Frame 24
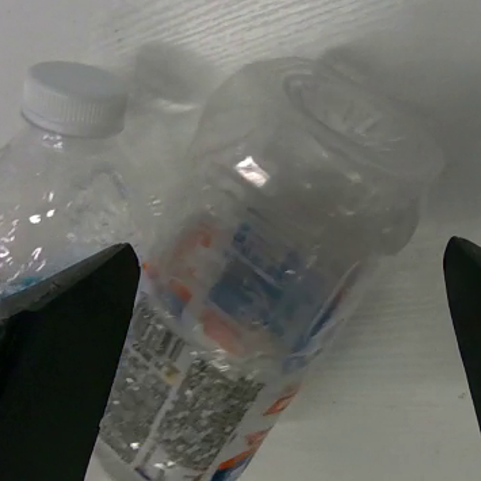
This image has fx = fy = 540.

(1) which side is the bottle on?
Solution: left
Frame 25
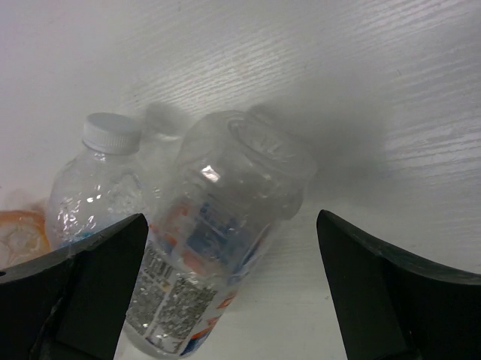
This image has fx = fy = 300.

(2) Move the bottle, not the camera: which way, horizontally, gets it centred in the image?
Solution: right
